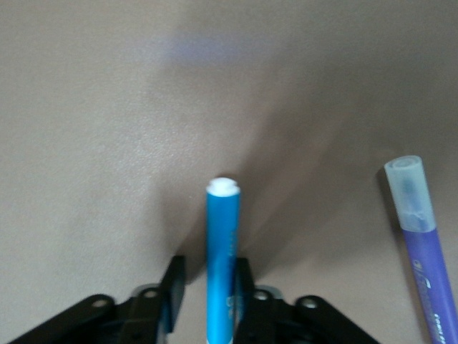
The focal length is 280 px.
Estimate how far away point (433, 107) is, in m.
0.129
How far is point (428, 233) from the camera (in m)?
0.134
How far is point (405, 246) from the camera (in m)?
0.147
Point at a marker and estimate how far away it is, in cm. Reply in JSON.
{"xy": [221, 244], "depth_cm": 14.2}
